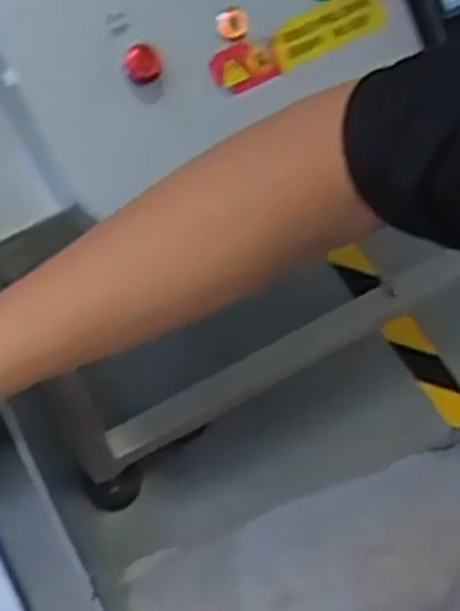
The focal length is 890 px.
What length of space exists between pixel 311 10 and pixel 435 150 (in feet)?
0.966

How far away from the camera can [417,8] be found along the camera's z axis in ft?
2.098

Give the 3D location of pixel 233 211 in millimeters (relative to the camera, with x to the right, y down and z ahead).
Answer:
(2, -42, 403)

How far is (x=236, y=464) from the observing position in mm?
1233

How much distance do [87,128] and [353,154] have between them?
10.68 inches

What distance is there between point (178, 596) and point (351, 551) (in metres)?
0.104

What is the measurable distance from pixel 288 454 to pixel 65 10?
0.808m

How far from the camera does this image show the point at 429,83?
0.371 m

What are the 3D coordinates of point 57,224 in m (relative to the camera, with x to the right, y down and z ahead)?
(-0.128, -0.059, 0.661)

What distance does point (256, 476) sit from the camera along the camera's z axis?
4.080ft

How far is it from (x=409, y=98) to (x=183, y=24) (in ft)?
0.861

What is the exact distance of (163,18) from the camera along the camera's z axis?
58.8 centimetres

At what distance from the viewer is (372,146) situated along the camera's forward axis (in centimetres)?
37.4

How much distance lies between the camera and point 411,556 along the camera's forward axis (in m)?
0.518

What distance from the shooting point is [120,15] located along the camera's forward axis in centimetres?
58.2

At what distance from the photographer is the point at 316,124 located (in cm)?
40.8

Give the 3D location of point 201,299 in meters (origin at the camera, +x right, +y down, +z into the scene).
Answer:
(-0.013, -0.003, 0.419)
